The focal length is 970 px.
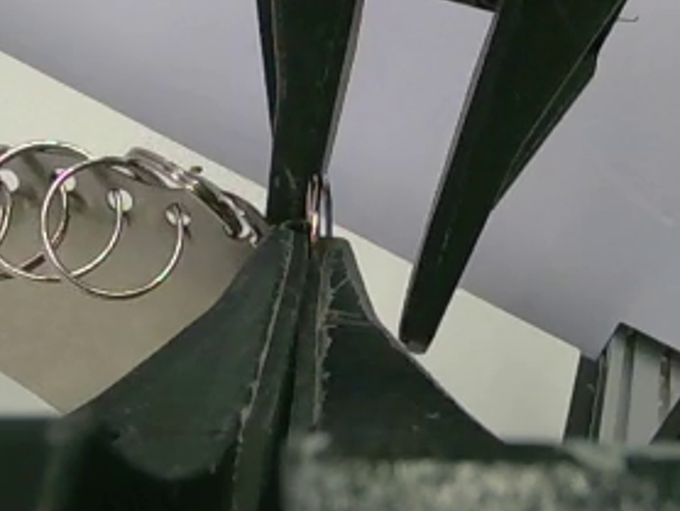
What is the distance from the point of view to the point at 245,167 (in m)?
0.818

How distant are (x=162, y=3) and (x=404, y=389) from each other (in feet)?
2.444

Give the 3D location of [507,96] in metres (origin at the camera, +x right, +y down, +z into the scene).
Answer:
(0.027, -0.025, 0.152)

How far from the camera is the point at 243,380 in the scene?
9.0 cm

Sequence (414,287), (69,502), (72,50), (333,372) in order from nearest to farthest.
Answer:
(69,502) < (333,372) < (414,287) < (72,50)

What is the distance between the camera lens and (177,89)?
80.9cm

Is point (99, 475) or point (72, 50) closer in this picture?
point (99, 475)

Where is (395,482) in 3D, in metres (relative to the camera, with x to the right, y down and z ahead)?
(0.002, 0.008, 0.034)

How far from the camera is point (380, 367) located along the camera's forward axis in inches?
3.69

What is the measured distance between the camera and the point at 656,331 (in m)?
0.762

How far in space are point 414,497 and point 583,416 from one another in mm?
655

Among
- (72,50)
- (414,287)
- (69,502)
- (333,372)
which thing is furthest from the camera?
(72,50)

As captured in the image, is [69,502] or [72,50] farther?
[72,50]

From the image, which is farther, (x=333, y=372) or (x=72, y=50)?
(x=72, y=50)

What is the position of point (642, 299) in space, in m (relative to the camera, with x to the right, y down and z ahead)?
(0.235, 0.033, 0.755)

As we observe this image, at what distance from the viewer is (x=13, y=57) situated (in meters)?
0.849

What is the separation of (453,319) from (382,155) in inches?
6.01

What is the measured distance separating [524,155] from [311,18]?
4.2 centimetres

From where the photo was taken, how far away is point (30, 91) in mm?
751

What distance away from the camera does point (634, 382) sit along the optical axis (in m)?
0.723

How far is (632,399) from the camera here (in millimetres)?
703

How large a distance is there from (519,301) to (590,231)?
0.280 feet

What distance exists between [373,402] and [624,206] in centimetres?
68.0
